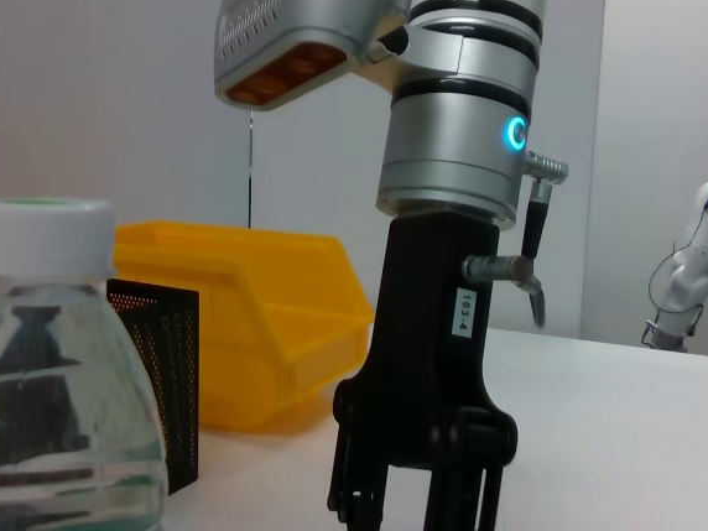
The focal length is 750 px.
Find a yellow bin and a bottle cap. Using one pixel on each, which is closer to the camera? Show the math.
Yellow bin: pixel (286, 315), depth ≈ 60.7 cm
Bottle cap: pixel (34, 239), depth ≈ 17.4 cm
Depths: 17.4 < 60.7
Answer: bottle cap
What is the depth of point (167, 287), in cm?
43.1
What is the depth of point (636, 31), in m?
2.403
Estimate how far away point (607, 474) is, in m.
0.462
